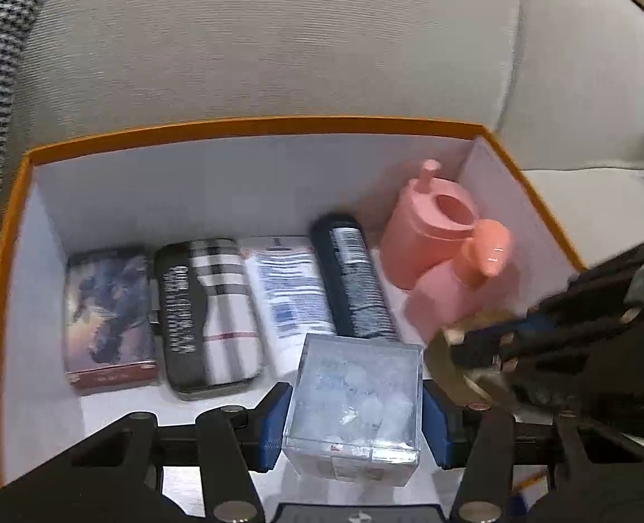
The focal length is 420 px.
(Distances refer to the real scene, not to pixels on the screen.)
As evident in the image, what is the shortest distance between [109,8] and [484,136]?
28.8cm

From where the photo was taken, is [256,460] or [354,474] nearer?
[256,460]

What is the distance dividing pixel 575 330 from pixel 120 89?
1.068 ft

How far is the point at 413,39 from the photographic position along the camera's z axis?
1.141 feet

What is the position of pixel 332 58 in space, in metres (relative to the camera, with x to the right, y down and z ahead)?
(0.006, -0.174, 0.332)

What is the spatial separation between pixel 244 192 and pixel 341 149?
6.5 centimetres

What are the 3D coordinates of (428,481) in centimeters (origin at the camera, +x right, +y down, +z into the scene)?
(5.9, 12.4, 21.0)

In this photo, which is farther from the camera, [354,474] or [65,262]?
[65,262]

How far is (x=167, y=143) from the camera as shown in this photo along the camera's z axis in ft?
0.688

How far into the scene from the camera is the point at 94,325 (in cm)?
22.1

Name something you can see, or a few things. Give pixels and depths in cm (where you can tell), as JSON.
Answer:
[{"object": "orange box", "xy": [246, 123], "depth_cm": 21.7}, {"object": "picture tin", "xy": [109, 315], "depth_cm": 22.7}, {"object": "pink cup", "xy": [430, 232], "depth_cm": 26.1}, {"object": "white tube", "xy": [296, 293], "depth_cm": 26.4}, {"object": "pink bottle", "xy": [464, 276], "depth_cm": 23.9}, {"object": "clear plastic box", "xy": [357, 393]}]

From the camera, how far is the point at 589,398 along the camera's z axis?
97 mm

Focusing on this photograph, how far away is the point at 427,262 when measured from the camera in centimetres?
27.5

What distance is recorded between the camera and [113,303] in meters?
0.232

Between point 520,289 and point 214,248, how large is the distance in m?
0.204

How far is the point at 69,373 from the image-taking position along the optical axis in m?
0.202

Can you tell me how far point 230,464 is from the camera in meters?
0.075

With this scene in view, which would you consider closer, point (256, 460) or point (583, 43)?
point (256, 460)
